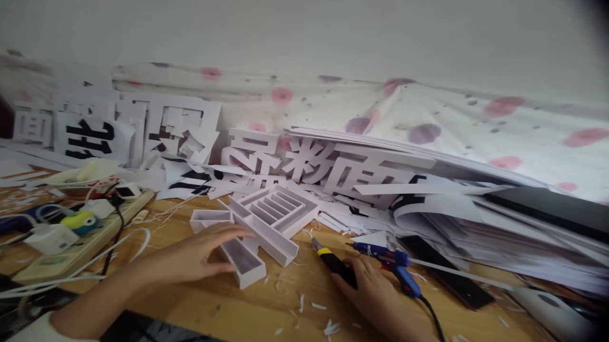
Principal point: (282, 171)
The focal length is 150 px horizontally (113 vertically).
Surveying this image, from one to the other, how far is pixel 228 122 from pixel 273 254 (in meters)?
0.639

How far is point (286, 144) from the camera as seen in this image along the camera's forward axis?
64.2 cm

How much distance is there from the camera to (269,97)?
0.548m

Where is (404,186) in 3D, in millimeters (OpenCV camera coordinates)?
(348, 58, 430)

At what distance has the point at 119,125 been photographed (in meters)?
0.612

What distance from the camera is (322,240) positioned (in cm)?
38.8

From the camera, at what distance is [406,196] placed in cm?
43.5

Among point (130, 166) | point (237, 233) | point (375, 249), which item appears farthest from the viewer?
point (130, 166)

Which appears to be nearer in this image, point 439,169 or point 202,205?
point 202,205

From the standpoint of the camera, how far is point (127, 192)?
420 mm

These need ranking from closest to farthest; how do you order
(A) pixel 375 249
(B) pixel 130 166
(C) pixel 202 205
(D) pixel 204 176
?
(A) pixel 375 249
(C) pixel 202 205
(D) pixel 204 176
(B) pixel 130 166

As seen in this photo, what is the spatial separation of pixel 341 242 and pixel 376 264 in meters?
0.083

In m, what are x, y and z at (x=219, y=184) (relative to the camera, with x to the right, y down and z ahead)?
(-0.242, 0.068, 0.582)

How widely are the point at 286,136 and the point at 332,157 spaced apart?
8.46 inches

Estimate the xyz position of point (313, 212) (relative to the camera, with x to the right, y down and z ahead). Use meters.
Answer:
(0.086, 0.153, 0.417)

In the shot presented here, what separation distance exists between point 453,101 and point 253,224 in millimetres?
754

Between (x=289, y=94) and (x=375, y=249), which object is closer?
(x=375, y=249)

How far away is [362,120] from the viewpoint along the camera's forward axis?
1.741 ft

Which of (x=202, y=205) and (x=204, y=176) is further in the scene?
(x=204, y=176)

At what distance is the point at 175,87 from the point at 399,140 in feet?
2.884

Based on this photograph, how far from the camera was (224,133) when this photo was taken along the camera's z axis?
67.2cm

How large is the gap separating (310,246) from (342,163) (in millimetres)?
332

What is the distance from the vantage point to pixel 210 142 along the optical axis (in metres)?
0.585
